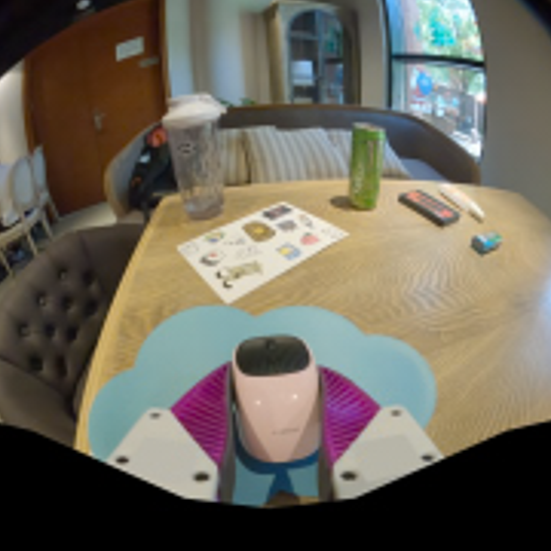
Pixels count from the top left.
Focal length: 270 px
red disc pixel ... Not in view
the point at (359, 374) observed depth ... 218 mm
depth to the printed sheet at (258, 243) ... 383 mm
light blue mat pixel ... (157, 390)
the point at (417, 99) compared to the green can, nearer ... The green can
